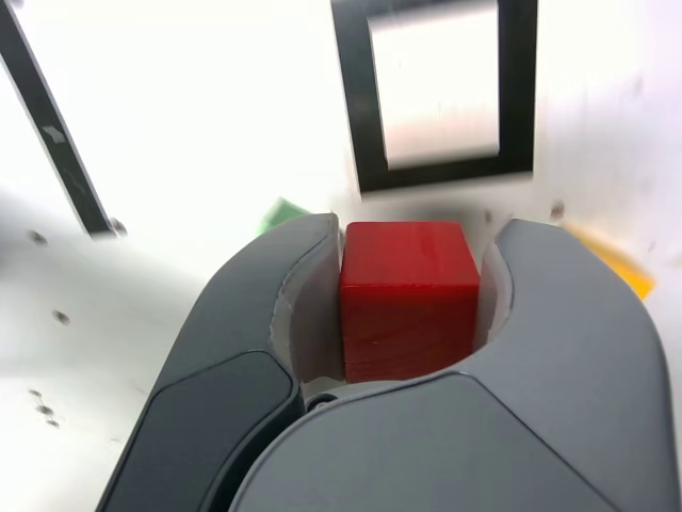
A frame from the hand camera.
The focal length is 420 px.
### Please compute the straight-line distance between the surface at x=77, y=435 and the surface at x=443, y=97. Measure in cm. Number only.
42.4

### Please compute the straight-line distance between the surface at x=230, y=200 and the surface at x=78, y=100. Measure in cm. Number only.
10.4

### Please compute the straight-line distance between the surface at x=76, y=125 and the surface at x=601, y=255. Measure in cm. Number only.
32.6

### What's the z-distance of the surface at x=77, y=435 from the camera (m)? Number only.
0.384

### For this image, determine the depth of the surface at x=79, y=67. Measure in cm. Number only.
23.3

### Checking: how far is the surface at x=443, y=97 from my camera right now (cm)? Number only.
21.9

